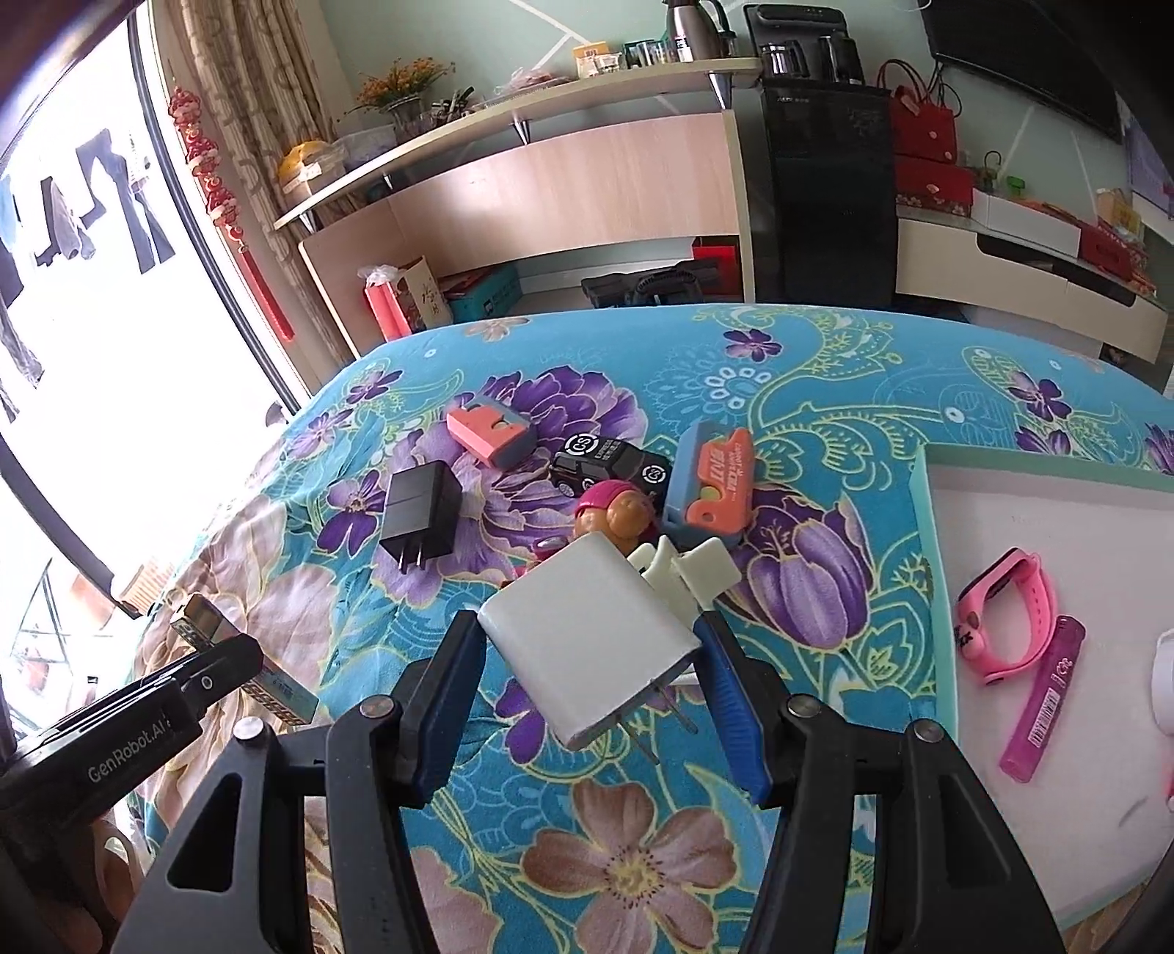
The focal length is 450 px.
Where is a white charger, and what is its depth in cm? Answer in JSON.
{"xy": [585, 634], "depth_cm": 10.1}
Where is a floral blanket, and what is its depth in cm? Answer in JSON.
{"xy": [596, 849], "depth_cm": 12.8}
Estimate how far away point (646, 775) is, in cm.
14.4
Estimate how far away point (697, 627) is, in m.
0.10
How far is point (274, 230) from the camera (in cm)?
96.6
